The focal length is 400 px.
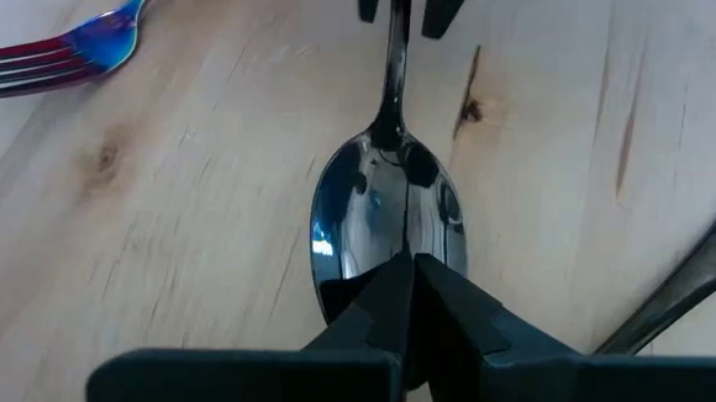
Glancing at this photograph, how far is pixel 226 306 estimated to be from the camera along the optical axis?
0.363 feet

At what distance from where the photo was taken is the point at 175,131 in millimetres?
125

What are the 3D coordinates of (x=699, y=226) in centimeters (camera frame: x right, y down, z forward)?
(10.5, 0.8, 12.0)

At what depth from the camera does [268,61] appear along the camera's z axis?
5.25 inches

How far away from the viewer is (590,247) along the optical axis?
0.385ft

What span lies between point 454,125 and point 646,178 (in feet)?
0.206

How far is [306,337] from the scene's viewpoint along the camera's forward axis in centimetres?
10.9

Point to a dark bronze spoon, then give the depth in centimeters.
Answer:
(385, 215), 11.0 centimeters

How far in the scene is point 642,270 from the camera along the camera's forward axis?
0.116 m

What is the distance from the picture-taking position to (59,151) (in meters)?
0.123

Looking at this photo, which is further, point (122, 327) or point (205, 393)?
point (122, 327)

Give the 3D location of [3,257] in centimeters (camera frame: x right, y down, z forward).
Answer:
(-10.0, 1.6, 11.3)

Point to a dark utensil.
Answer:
(682, 283)

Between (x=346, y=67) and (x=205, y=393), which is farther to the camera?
(x=346, y=67)

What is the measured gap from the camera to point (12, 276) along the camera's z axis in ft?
0.367

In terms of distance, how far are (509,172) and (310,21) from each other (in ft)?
0.277

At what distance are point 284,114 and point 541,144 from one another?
0.272ft

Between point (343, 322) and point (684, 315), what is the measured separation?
4.25 inches
